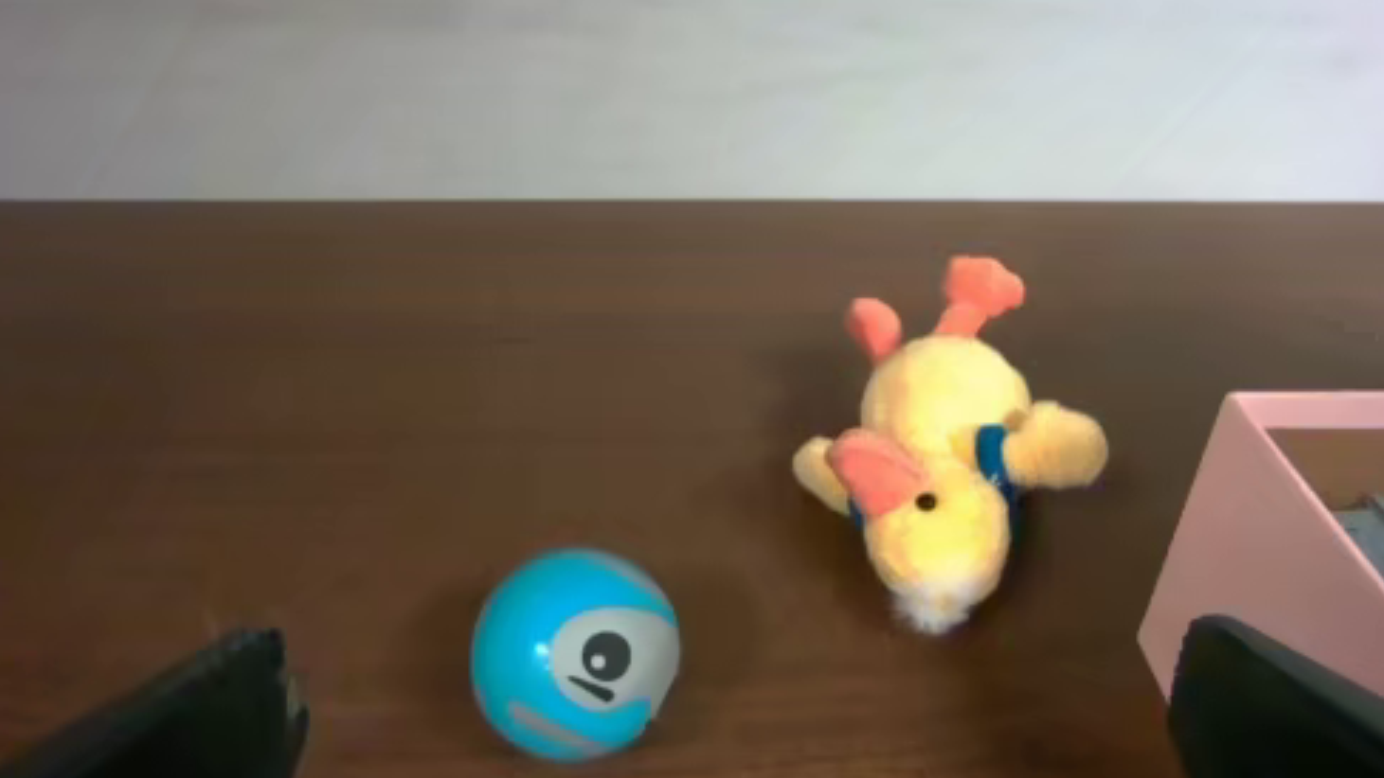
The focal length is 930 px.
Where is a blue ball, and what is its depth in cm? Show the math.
Position in the image: (575, 645)
Endpoints: (575, 549), (575, 759)
Span in the image = 759 - 549 = 210 px
True span ≈ 5.5 cm
Distance from the camera = focal length × true span / span in the image = 930 × 5.5 / 210 = 24.4 cm
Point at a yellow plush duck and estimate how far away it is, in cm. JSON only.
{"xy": [959, 444], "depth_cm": 32.7}
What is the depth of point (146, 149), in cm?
58.3
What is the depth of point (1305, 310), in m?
0.512
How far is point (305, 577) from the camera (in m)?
0.328
